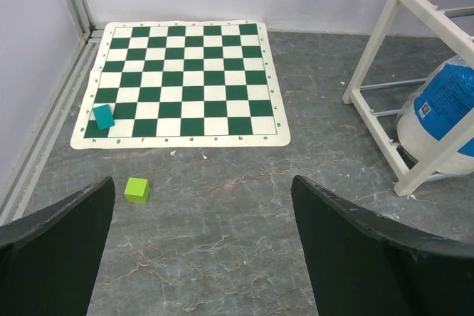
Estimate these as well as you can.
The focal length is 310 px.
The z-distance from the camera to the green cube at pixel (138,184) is 39.5 centimeters.
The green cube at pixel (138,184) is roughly 3.0 centimeters across.
